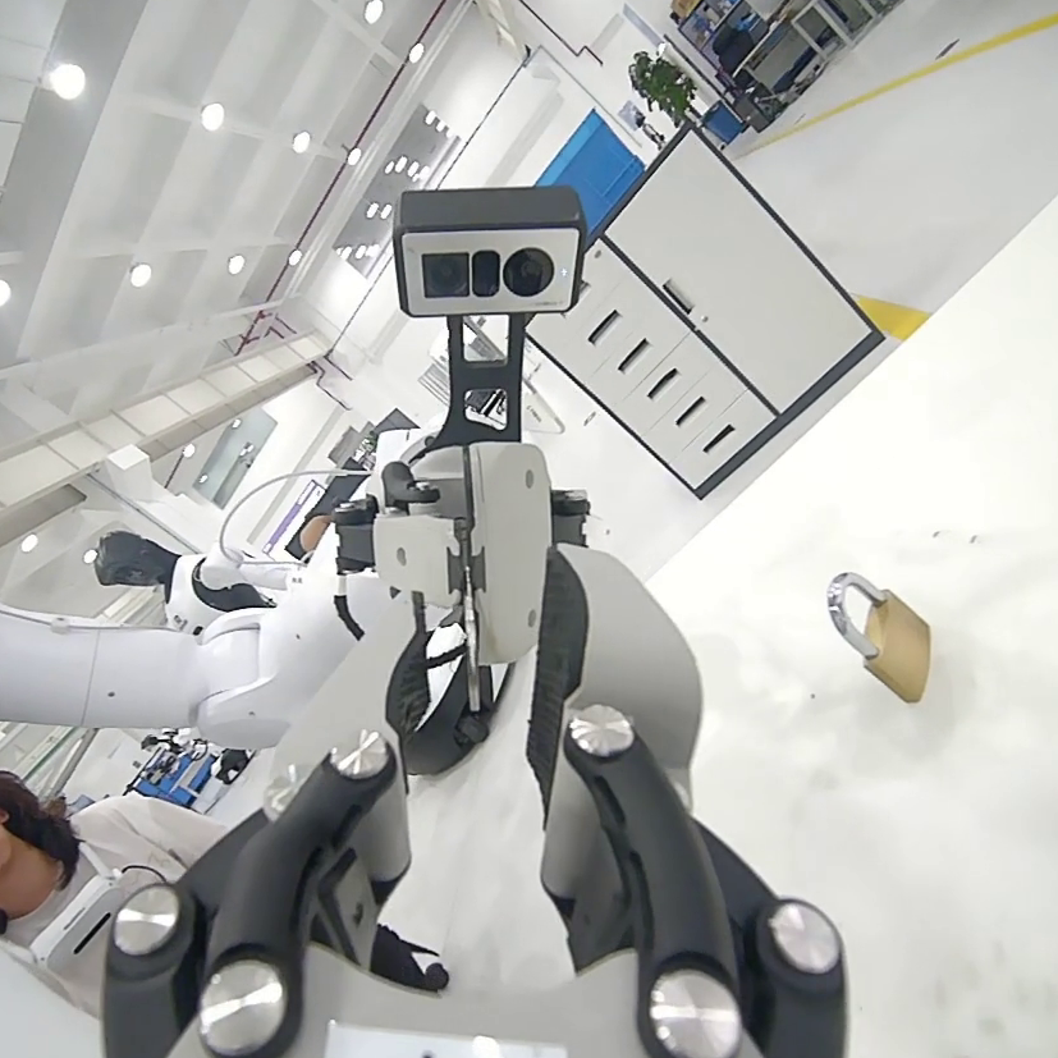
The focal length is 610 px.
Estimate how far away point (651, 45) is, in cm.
523.1
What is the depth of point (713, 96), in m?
5.146
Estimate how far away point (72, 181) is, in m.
3.710
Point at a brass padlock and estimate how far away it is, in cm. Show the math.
Location: (887, 642)
Edge pixels: (829, 586), (927, 673)
Apparent span = √((927 − 829)² + (673 − 586)²) = 131 px
Real span ≈ 6.3 cm
Distance = focal length × real span ÷ apparent span = 610 × 6.3 ÷ 131 = 29.3 cm
